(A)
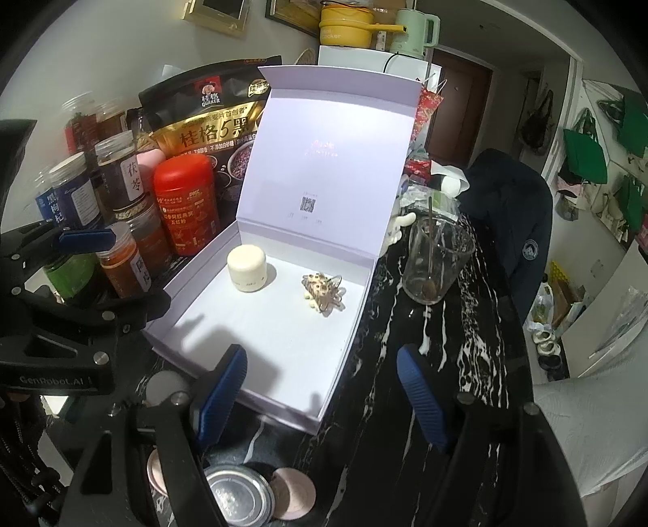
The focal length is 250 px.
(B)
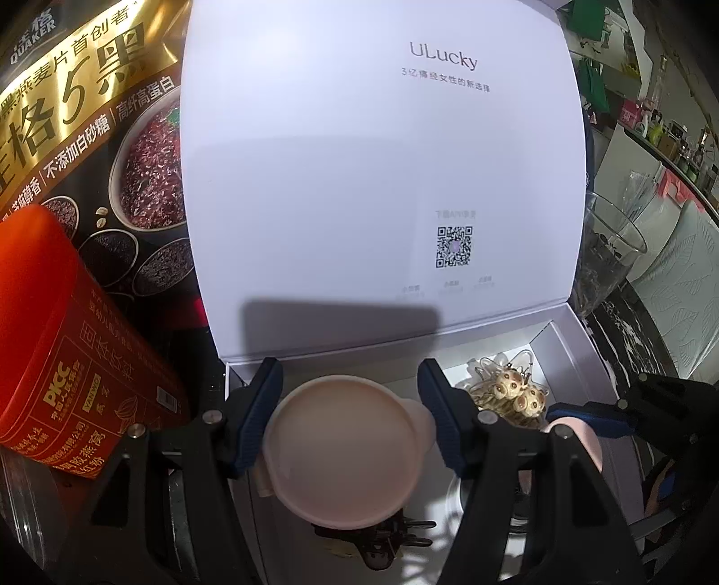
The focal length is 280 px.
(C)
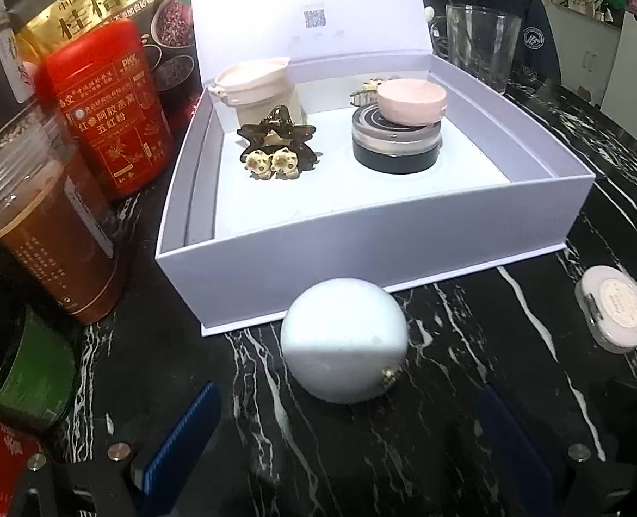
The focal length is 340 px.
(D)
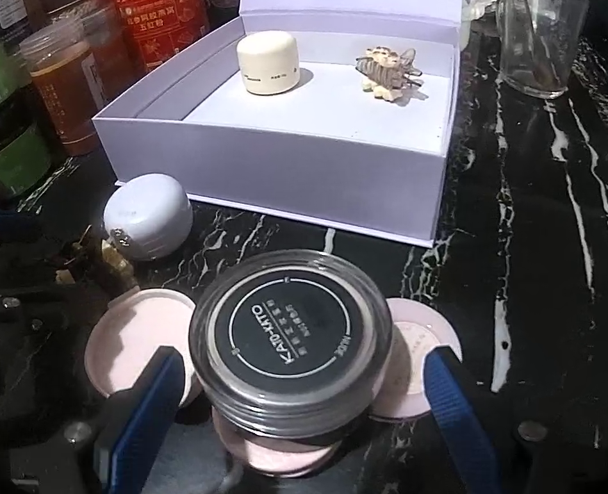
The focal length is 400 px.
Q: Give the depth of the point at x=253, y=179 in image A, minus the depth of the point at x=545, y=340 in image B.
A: 169 mm
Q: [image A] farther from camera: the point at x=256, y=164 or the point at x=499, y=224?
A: The point at x=499, y=224
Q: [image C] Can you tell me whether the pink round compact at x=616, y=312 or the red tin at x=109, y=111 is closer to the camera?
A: The pink round compact
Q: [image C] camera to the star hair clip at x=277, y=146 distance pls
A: 230 mm
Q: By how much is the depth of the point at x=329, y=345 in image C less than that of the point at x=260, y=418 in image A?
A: 108 mm
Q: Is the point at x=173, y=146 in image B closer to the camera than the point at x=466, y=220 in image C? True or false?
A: True
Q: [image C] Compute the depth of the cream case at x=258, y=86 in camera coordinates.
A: 215 mm
